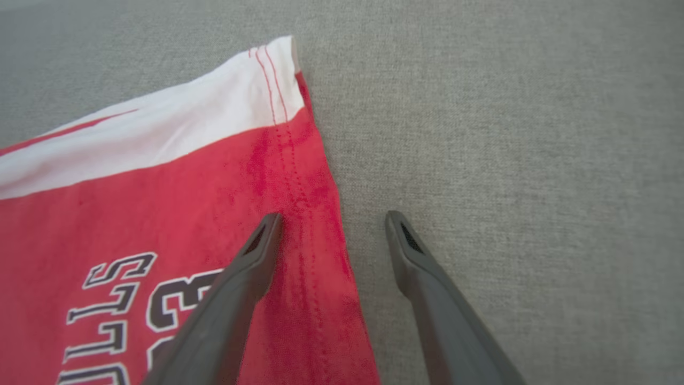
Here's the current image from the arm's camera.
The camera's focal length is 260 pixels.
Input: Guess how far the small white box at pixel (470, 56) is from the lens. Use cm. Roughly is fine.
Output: no small white box in view
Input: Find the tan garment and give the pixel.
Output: not visible
Input: How far back from the lens is the garment at pixel (134, 203) in cm? Roughly is fine.
Output: 12
